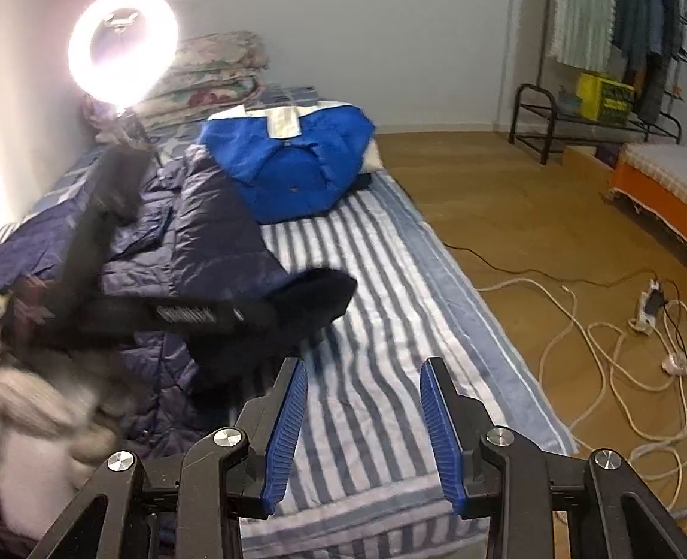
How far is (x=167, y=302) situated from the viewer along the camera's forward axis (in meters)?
0.142

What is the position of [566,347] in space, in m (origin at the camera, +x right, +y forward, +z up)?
(0.493, 0.700, -0.156)

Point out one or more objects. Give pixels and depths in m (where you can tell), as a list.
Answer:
- ring light [122,48]
- mattress [388,293]: 0.425 m
- folded bright blue jacket [293,162]: 0.540 m
- power strip [653,306]: 0.686 m

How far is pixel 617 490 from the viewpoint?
5.0cm

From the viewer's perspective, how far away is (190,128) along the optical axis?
1101 mm

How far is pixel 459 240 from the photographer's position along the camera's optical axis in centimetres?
103.8

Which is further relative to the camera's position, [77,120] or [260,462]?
[77,120]

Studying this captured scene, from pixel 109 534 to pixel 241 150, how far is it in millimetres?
584

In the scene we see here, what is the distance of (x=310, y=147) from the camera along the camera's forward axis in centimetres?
55.0

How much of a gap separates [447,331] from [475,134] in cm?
181.3

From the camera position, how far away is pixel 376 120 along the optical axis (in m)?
1.772

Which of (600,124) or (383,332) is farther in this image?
(600,124)

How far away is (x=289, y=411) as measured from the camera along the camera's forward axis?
9.5 centimetres

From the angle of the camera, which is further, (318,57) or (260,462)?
(318,57)

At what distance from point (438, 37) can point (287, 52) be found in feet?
2.545

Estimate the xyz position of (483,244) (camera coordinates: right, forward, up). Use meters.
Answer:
(0.411, 1.021, 0.103)

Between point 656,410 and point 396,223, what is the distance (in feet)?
2.254

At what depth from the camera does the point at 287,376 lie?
0.107 m
